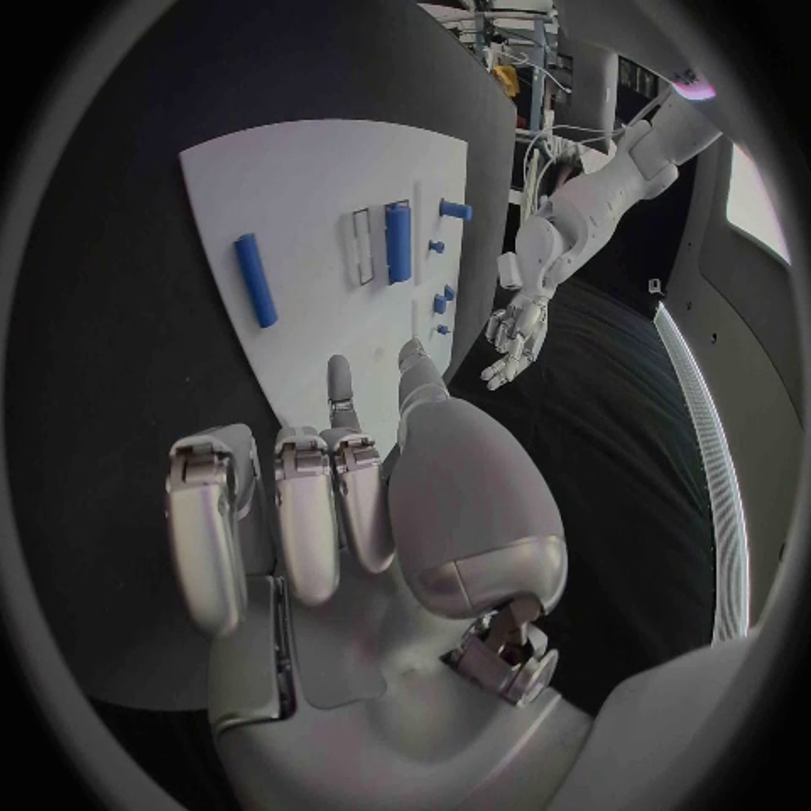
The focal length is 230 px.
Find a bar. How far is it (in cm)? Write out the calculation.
Position in the image: (255, 279)
Endpoints: (242, 235), (267, 326)
Span in pixels = sqrt((267 - 242)**2 + (326 - 235)**2) = 94 px
Actual span ~ 5.1 cm
Distance from the camera = focal length * actual span / span in pixels = 230 * 5.1 / 94 = 12.5 cm
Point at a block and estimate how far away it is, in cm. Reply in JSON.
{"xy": [399, 242], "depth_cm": 19.6}
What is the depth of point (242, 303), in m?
0.13
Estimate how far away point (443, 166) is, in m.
0.24
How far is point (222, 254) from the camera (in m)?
0.10
